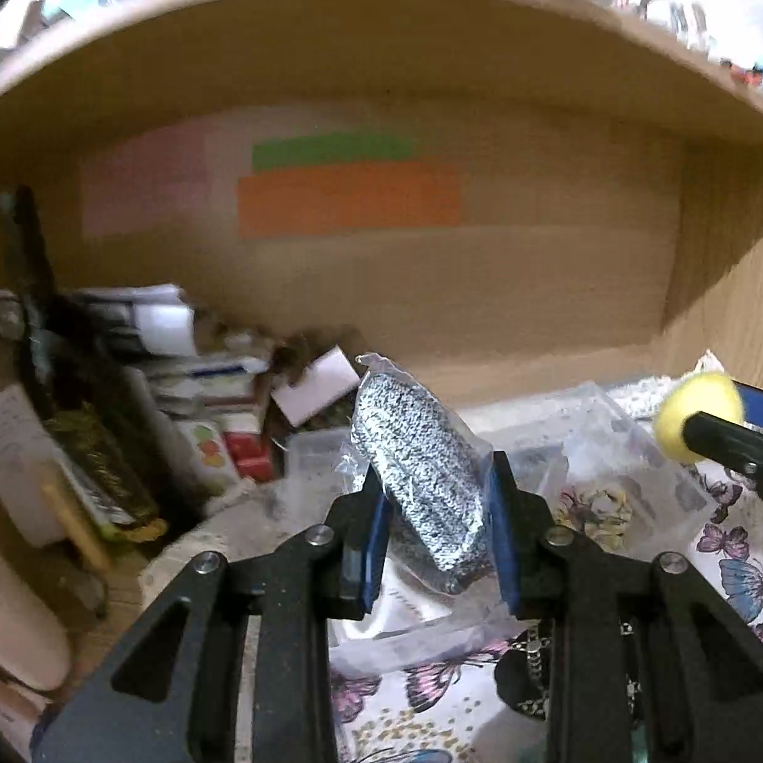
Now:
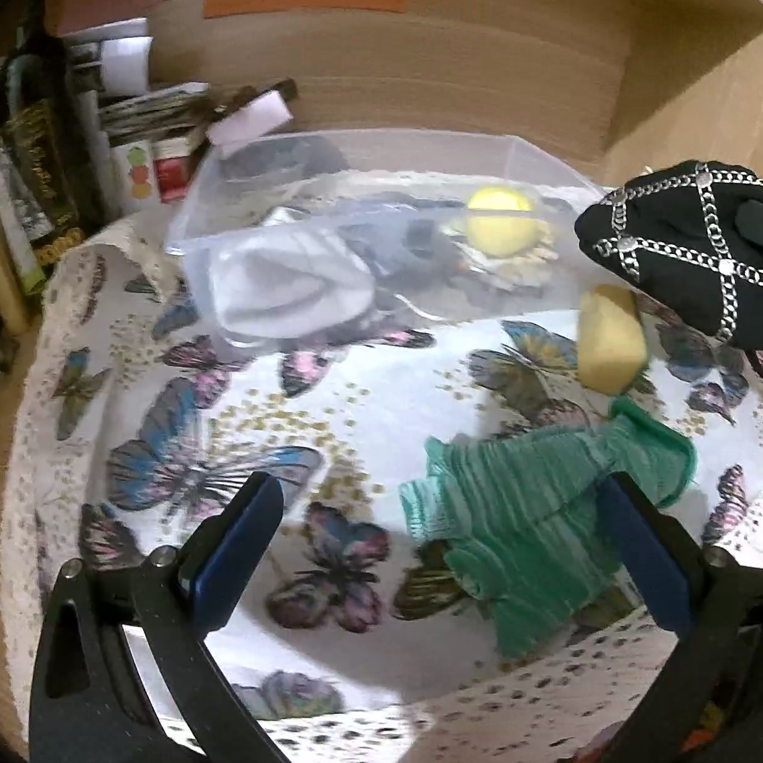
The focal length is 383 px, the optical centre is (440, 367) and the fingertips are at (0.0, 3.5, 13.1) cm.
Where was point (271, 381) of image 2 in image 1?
[400, 701]
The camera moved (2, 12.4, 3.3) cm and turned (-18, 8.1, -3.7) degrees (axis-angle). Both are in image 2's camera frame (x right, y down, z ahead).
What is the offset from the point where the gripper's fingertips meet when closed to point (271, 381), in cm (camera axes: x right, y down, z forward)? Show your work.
Same point in image 1: (400, 701)
Lens distortion: too large to triangulate
Estimated depth ≈ 16.6 cm
Right of the camera ≈ -7.8 cm
Down from the camera ≈ 0.6 cm
Offset = (right, down, depth) - fingertips = (-7.8, 0.6, 16.6) - (0.0, 3.5, 13.1) = (-7.8, -2.9, 3.5) cm
Is that point where the fingertips would close? no
